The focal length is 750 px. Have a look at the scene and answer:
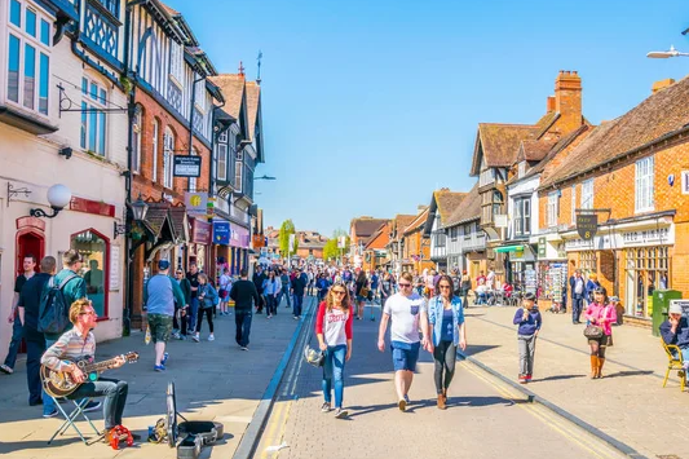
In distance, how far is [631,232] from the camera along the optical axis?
82.6 feet

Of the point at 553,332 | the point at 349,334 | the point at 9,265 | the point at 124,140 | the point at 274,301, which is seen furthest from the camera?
the point at 274,301

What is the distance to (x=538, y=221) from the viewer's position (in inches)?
1470

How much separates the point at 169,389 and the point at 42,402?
2.81 m

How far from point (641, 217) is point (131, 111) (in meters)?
15.6

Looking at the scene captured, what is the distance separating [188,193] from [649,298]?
15037 mm

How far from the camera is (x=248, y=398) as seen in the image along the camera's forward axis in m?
10.1

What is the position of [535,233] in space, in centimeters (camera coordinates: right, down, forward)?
(951, 19, 3752)

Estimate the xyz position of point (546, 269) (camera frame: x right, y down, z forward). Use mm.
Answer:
(9456, 1879, 35401)

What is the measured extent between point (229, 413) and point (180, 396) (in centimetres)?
125

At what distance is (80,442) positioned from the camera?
738 centimetres

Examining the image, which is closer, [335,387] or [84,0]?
[335,387]

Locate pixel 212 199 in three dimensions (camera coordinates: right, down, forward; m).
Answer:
(-4.58, -1.03, 26.21)

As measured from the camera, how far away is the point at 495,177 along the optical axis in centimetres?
4524

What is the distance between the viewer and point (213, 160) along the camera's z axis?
31.2 meters

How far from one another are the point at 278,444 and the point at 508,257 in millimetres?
36815

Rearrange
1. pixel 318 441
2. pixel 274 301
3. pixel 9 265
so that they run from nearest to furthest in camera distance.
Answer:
pixel 318 441 < pixel 9 265 < pixel 274 301

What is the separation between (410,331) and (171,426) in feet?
11.3

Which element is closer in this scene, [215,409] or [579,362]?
[215,409]

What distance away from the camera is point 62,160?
14.3 metres

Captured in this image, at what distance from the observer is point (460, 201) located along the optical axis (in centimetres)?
6671

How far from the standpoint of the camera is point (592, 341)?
12.4m
